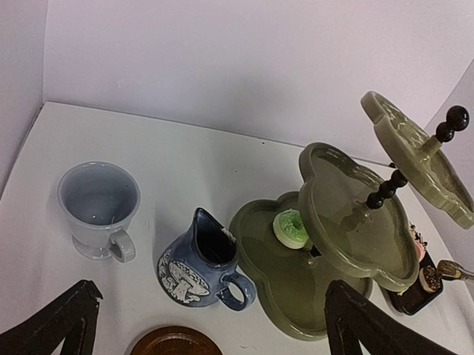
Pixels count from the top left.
The off-center distance of the pale blue cup from the gripper centerline is 13.7 cm to the left.
Measured along the approach axis, the fingertips are short of the blue jug by 13.0 cm.
The forward offset of the pale blue cup from the gripper's fingertips along the tool axis is 18.7 cm.
Relative to the jaws, the side-to-side position of the blue jug is 1.5 cm to the left.
The along-axis distance from the fingertips to the green donut works out to 25.9 cm.
